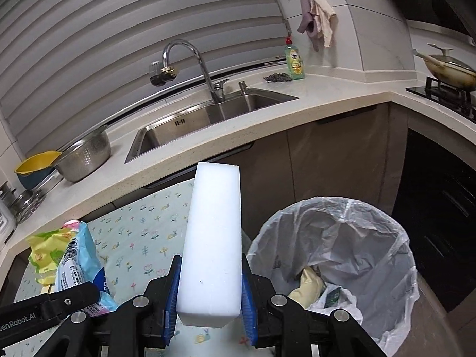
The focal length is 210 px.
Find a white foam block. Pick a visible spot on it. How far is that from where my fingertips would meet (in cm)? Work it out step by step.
Where the fingertips would meet: at (211, 268), depth ≈ 12.9 cm
White foam block: at (209, 284), depth ≈ 9.8 cm
Forward = object depth - fingertip depth = 9.8 - 12.9 = -3.1 cm
Right of the fingertips ≈ -0.1 cm
Down from the fingertips ≈ -0.1 cm
Straight-line distance = sqrt(forward^2 + right^2 + down^2) = sqrt((-3.1)^2 + (-0.1)^2 + (-0.1)^2) = 3.1 cm
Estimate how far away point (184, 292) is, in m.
0.094
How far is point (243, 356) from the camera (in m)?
0.179
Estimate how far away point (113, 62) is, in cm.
74.7
